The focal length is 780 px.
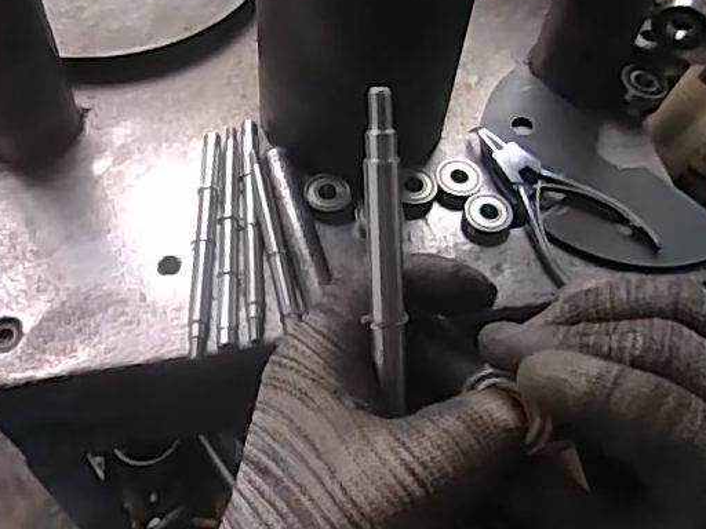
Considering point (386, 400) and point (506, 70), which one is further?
point (506, 70)

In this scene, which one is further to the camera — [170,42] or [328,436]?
[170,42]

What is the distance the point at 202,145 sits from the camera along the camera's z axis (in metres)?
0.528

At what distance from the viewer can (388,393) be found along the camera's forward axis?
271 millimetres

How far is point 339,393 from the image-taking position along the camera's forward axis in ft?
0.840

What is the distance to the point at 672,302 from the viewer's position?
243 millimetres

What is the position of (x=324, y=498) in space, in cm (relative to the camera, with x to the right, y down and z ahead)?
(-0.8, 6.7, 23.2)

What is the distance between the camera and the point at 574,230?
511 mm

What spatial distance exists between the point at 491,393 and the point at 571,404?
3.9 cm

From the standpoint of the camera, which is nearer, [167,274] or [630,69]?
[167,274]

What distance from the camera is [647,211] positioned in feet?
1.709

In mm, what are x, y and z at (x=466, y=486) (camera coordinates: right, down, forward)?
(33, 64, 232)

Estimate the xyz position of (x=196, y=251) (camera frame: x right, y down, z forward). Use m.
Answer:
(-0.097, -0.009, 0.481)

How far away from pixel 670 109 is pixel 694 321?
0.420 m

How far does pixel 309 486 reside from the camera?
0.775 feet

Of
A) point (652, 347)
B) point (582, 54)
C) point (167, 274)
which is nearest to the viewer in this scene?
point (652, 347)

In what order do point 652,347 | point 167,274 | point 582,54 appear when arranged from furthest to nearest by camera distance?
point 582,54 > point 167,274 > point 652,347

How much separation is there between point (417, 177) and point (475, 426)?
0.304m

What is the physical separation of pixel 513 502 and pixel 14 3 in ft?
1.235

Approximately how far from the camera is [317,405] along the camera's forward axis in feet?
0.829

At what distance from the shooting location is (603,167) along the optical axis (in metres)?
0.540

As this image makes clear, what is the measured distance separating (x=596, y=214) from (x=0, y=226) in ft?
1.258

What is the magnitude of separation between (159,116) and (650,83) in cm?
35.6
